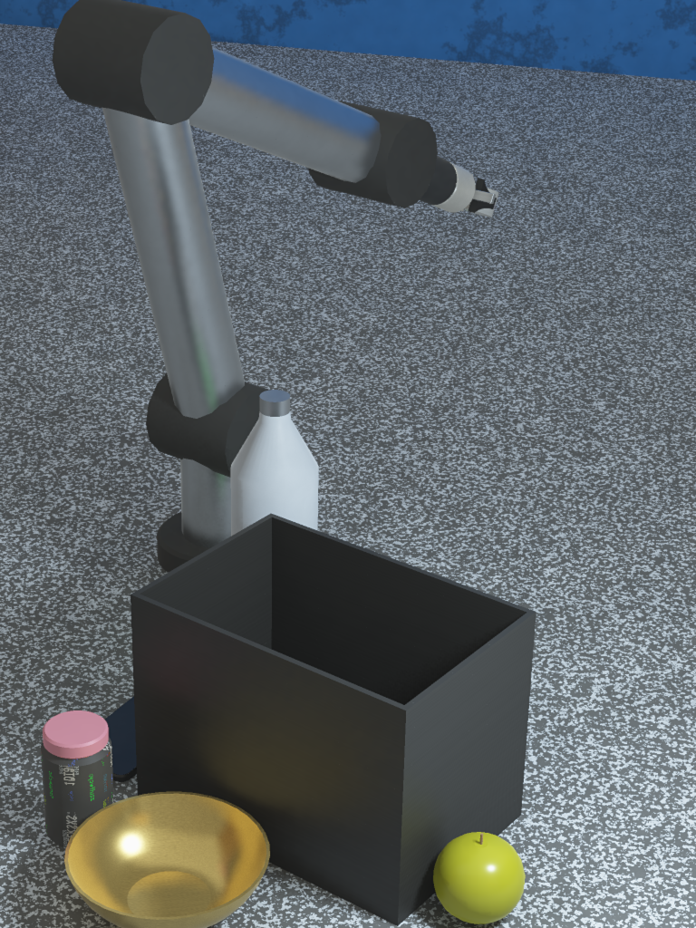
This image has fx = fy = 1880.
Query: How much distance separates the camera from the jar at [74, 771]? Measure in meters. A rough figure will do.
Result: The camera is 1.7 metres from the jar at [74, 771].
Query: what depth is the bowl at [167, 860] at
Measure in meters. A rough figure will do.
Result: 1.7 metres.
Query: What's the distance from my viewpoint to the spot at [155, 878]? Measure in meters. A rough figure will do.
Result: 1.7 metres, roughly.
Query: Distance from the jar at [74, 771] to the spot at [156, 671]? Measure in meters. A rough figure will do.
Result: 0.1 metres
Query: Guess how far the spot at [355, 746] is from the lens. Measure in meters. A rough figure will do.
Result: It's roughly 1.6 metres from the lens.
